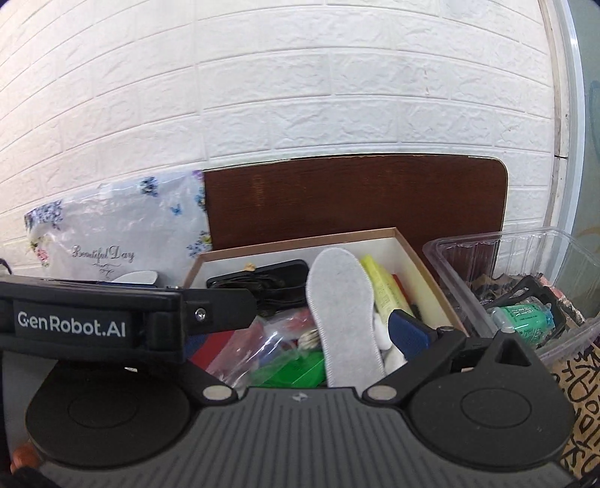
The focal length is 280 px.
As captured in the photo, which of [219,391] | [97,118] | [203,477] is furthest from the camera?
[97,118]

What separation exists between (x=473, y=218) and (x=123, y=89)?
61.1 cm

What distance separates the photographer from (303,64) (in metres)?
0.342

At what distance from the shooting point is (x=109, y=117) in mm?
349

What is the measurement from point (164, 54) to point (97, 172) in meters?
0.234

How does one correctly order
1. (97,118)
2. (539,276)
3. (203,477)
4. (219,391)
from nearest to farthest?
1. (203,477)
2. (219,391)
3. (97,118)
4. (539,276)

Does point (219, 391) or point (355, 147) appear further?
point (355, 147)

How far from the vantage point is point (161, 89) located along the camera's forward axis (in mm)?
342

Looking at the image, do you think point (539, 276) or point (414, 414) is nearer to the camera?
point (414, 414)

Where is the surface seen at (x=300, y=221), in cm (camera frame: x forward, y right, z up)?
(40.3, -0.1, 3.5)

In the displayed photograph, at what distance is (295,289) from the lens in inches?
13.73

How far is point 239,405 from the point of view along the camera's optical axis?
5.3 centimetres

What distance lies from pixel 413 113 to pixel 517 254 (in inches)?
11.12

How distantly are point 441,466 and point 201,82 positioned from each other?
0.453 meters

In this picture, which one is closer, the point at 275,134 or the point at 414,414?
the point at 414,414

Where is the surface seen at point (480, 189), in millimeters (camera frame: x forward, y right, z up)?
(376, 288, 91)

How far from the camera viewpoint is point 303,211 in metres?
0.397

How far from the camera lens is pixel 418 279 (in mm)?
320

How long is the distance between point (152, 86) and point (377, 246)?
431 millimetres

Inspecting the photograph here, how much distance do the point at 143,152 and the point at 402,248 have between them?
1.390 ft

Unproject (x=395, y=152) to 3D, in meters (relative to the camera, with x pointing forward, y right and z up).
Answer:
(0.365, 0.132, 0.132)

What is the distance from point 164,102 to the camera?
35.2 cm

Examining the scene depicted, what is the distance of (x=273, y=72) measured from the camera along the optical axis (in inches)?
13.59
